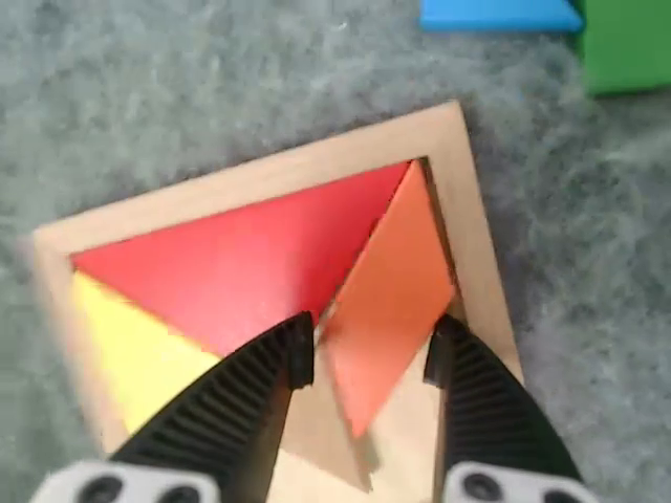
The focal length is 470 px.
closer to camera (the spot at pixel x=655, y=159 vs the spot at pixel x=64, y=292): the spot at pixel x=655, y=159
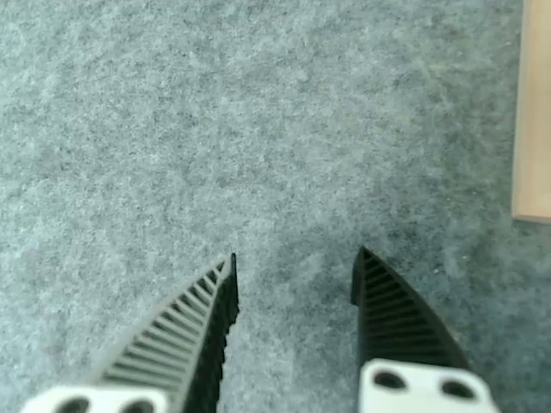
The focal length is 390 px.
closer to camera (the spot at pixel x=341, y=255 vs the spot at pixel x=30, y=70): the spot at pixel x=341, y=255
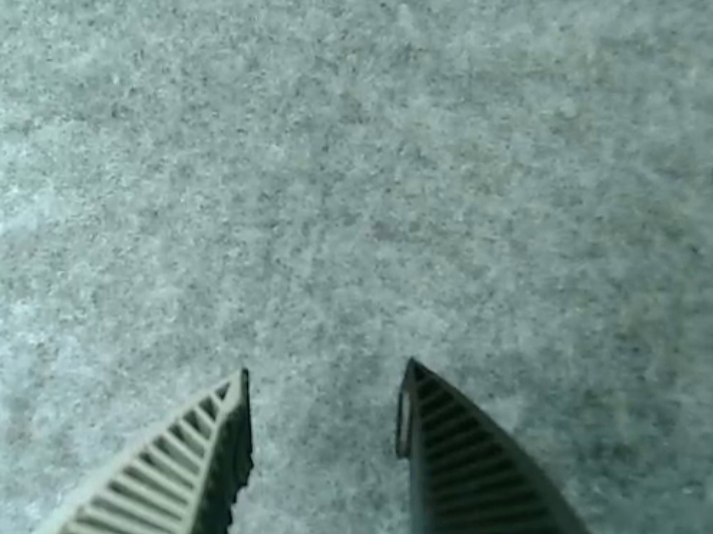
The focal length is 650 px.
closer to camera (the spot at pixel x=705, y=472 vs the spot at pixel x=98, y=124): the spot at pixel x=705, y=472
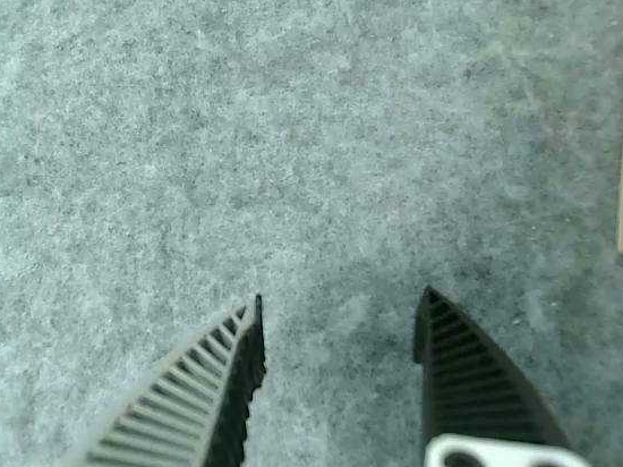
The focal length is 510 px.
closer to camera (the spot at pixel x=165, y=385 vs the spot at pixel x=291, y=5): the spot at pixel x=165, y=385
